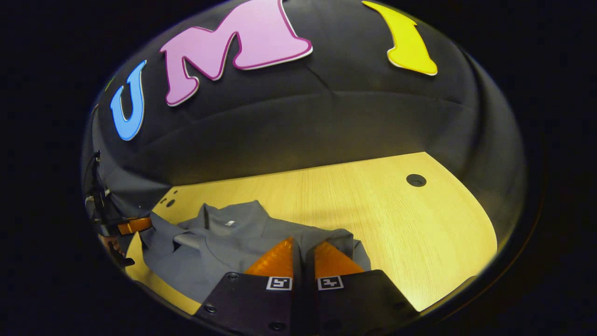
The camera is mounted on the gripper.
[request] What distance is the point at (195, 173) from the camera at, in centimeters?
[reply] 44.6
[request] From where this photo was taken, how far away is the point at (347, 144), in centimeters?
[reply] 36.4
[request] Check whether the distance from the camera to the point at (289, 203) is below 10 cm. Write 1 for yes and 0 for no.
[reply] 0
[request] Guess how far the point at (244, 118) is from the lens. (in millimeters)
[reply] 300
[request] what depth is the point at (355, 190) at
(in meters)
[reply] 0.320
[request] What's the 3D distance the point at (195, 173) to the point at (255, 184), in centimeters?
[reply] 24.6
